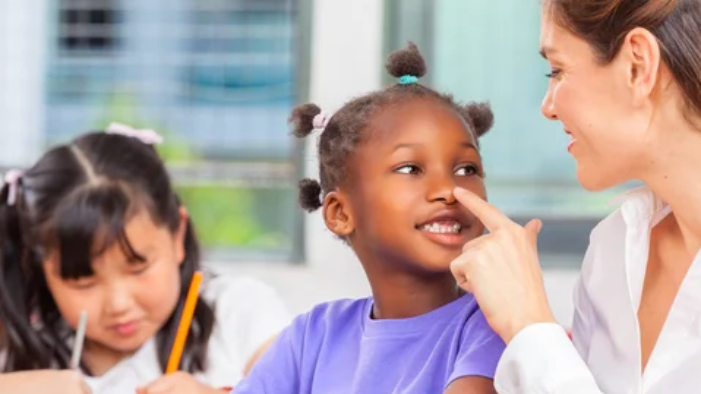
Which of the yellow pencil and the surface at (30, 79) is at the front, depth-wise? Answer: the yellow pencil
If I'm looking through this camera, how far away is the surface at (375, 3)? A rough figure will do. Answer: 2.6 m
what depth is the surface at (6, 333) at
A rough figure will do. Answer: 2.3 m
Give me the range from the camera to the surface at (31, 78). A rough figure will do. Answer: 2.8 m
